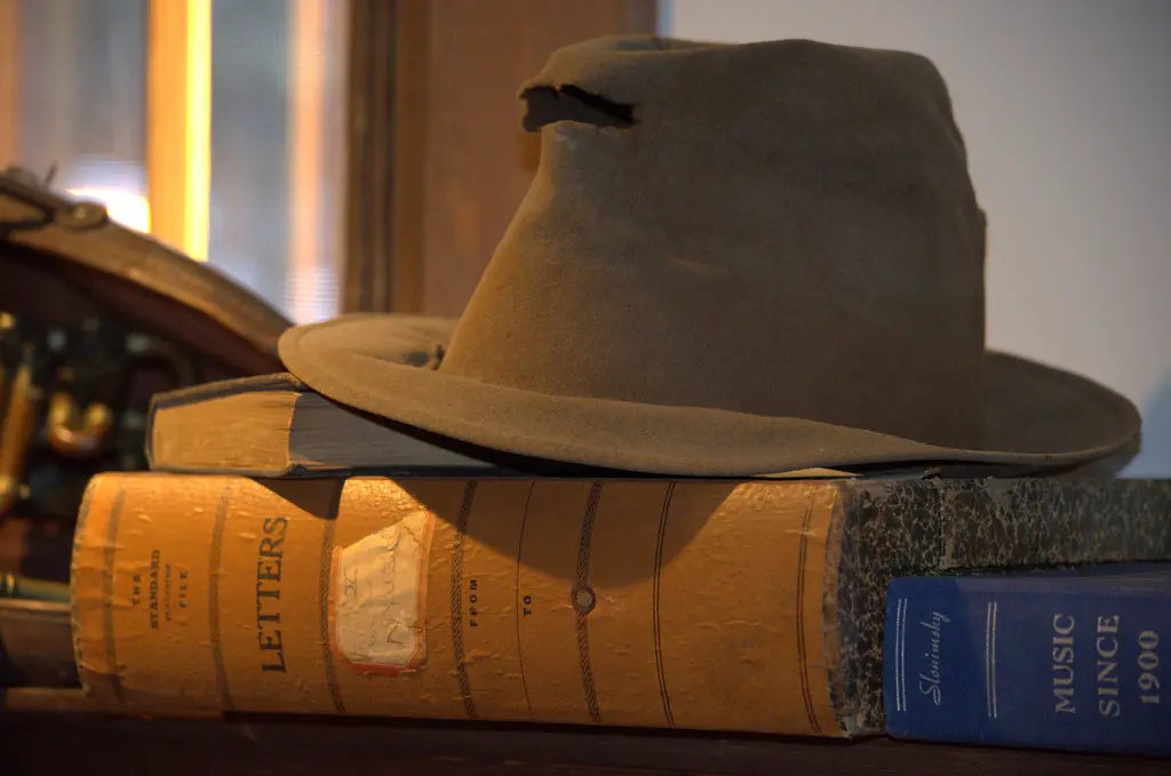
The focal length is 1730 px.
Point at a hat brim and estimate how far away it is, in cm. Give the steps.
Pixel: (676, 431)
Edges: (284, 360), (1132, 442)
Span in pixels = √((1132 − 284)² + (442 − 360)²) = 852 px
Real span ≈ 30.4 cm
Depth = focal length × real span / span in pixels = 1730 × 30.4 / 852 = 61.7 cm
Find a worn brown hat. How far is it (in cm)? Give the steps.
Pixel: (730, 284)
Edges: (291, 330), (1133, 413)
Span in pixels = √((1133 − 291)² + (413 − 330)²) = 846 px
Real span ≈ 31.6 cm
Depth = focal length × real span / span in pixels = 1730 × 31.6 / 846 = 64.6 cm
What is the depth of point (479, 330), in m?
0.65
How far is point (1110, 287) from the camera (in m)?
0.84
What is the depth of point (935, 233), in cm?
66.4
